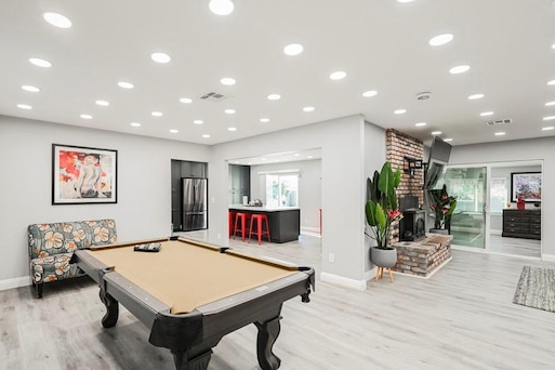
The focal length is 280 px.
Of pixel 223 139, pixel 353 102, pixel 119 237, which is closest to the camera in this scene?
pixel 353 102

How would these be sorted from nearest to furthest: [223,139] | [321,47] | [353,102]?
[321,47], [353,102], [223,139]

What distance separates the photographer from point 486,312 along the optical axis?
3501mm

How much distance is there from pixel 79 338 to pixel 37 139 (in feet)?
10.6

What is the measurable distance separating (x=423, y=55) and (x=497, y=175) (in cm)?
911

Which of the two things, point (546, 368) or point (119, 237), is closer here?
point (546, 368)

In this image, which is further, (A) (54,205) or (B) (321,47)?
(A) (54,205)

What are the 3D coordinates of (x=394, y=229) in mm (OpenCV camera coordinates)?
(2058, 812, 5208)

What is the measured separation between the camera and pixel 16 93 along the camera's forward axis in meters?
2.95

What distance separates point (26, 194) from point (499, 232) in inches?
472

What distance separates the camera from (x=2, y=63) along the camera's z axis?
7.43ft

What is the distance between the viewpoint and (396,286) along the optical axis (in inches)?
172

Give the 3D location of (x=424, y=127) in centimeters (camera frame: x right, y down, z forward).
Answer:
(252, -100, 516)

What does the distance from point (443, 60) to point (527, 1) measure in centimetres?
74

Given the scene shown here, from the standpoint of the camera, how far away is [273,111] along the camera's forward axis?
3.98 metres

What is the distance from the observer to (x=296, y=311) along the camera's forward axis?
3376mm

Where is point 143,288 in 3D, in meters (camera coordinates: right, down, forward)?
(-0.89, 0.68, 1.77)

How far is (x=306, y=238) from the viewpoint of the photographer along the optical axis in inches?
341

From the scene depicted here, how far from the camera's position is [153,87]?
292cm

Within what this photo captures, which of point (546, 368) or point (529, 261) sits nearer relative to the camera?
point (546, 368)

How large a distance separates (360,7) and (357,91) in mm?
1538

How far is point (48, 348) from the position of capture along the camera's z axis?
7.64 ft

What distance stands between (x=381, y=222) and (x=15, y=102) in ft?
16.7
